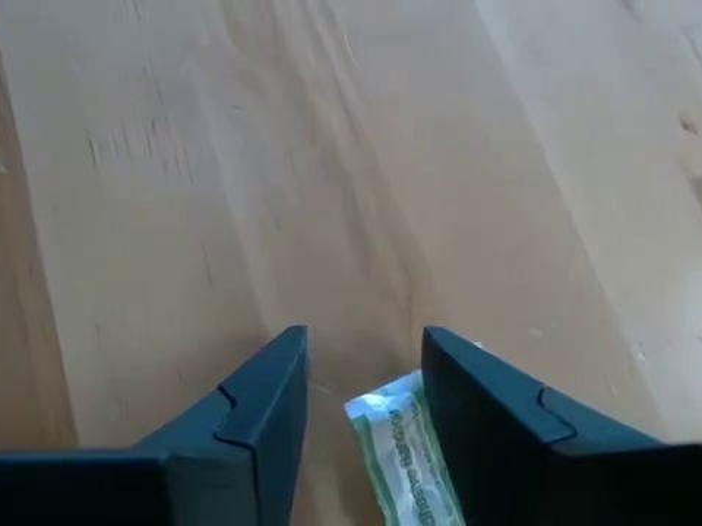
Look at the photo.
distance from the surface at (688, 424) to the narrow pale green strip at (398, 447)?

The vector from the surface at (688, 424) to the narrow pale green strip at (398, 447) has a length of 7.2cm.

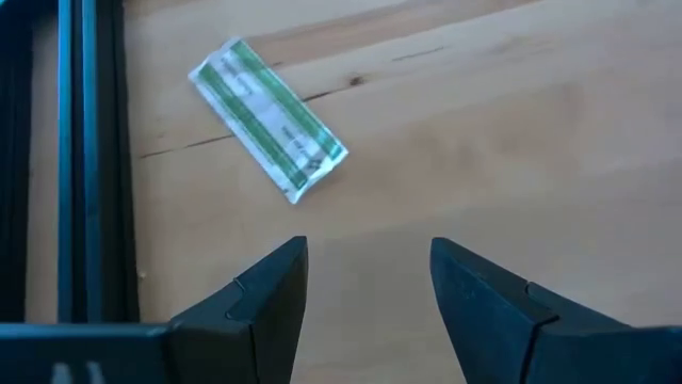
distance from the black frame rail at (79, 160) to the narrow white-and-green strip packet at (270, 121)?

The vector from the black frame rail at (79, 160) to the narrow white-and-green strip packet at (270, 121) has a length of 8.7cm.

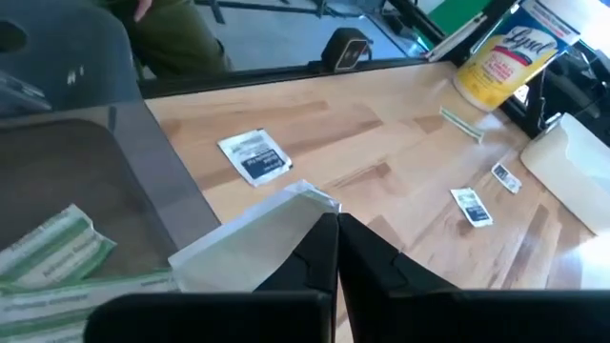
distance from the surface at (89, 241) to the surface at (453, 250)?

The vector from the surface at (89, 241) to the surface at (453, 250) has a length of 31.6cm.

